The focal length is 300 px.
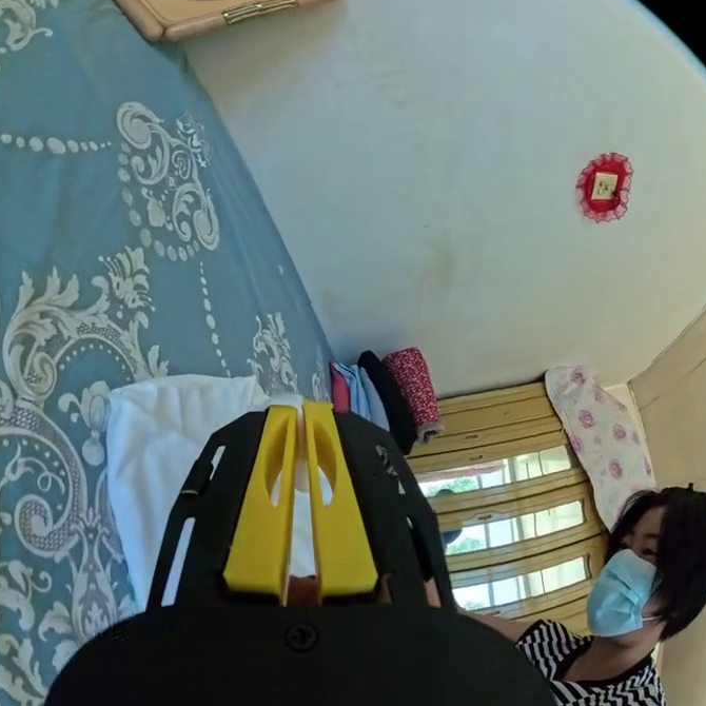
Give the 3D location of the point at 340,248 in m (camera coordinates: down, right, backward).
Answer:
(-0.337, -0.031, -0.936)

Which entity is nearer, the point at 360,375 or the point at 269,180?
the point at 269,180

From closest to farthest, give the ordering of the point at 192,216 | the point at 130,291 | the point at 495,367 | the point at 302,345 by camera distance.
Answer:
the point at 130,291 < the point at 192,216 < the point at 302,345 < the point at 495,367

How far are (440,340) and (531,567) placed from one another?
1.58 meters

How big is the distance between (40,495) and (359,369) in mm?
1203

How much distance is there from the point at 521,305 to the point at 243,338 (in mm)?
1301

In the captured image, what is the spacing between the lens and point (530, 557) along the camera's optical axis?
4.773 ft

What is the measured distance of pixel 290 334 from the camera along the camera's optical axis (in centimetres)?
75.9

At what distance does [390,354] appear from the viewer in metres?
1.34

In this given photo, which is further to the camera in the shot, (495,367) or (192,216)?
(495,367)

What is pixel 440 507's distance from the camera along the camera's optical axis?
1.73 m

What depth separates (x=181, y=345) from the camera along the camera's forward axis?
0.974ft

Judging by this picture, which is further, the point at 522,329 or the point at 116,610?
the point at 522,329

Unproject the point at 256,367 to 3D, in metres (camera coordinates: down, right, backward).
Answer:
(0.022, -0.169, -0.503)

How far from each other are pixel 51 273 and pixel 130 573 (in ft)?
0.78

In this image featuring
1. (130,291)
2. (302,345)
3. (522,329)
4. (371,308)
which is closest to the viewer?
(130,291)

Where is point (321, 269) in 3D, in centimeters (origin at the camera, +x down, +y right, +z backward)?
(-28.5, -9.8, -99.4)

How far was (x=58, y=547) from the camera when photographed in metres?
0.09

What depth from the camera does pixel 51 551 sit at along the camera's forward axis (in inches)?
3.29

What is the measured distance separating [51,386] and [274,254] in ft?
2.21

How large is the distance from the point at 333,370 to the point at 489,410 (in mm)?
1315

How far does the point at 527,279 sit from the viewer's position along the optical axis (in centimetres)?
116.1

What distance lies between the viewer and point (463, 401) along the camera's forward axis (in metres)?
2.04
